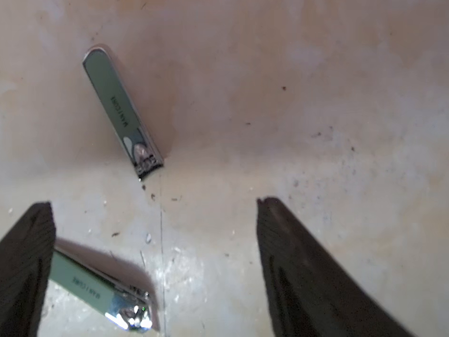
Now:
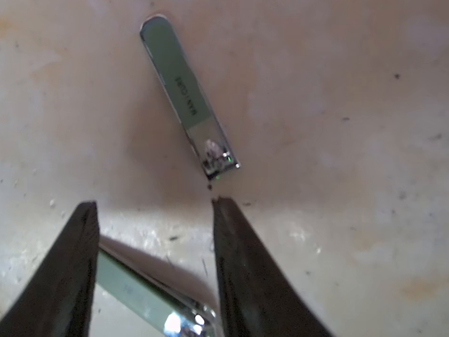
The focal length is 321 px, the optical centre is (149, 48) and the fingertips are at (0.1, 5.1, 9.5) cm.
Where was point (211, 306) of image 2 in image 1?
[153, 292]
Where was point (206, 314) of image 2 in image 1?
[147, 298]
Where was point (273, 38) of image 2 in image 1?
[188, 62]
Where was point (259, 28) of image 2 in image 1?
[177, 55]
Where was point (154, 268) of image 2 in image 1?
[100, 262]
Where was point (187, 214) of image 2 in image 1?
[126, 212]
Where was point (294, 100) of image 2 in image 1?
[207, 111]
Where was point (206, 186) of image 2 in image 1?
[140, 186]
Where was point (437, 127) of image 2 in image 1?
[317, 126]
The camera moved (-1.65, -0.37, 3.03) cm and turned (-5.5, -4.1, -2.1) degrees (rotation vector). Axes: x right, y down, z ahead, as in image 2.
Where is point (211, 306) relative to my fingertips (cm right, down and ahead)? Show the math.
In image 1: (153, 292)
Lens distortion: small
Without the rotation = (153, 292) rotated by (5.5, 4.1, 2.1) degrees = (167, 247)
Parallax in y = 247 - 306 = -59 px
Pixels from centre = 247 - 48 = 199 px
Depth = (focal length * move down - pixels from centre * move ahead) / parallax = (321 * (-0.37) - 199 * 3.03) / (-59) = (-118.77 - 602.97) / (-59) = -721.74 / (-59) = 12.2 cm
Right of the camera ~ 2.4 cm
Down from the camera ~ 9.2 cm
From the fingertips = (right, down, depth) - fingertips = (2.4, 9.2, 12.2) - (0.1, 5.1, 9.5) = (2.3, 4.1, 2.7) cm
Between the fingers? no
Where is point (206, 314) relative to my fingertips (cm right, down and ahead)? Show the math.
In image 1: (147, 298)
Lens distortion: small
Without the rotation = (147, 298) rotated by (5.5, 4.1, 2.1) degrees = (161, 252)
Parallax in y = 252 - 314 = -62 px
Pixels from centre = 252 - 48 = 204 px
Depth = (focal length * move down - pixels from centre * move ahead) / parallax = (321 * (-0.37) - 204 * 3.03) / (-62) = (-118.77 - 618.12) / (-62) = -736.89 / (-62) = 11.9 cm
Right of the camera ~ 2.1 cm
Down from the camera ~ 9.2 cm
From the fingertips = (right, down, depth) - fingertips = (2.1, 9.2, 11.9) - (0.1, 5.1, 9.5) = (2.0, 4.1, 2.4) cm
Between the fingers? no
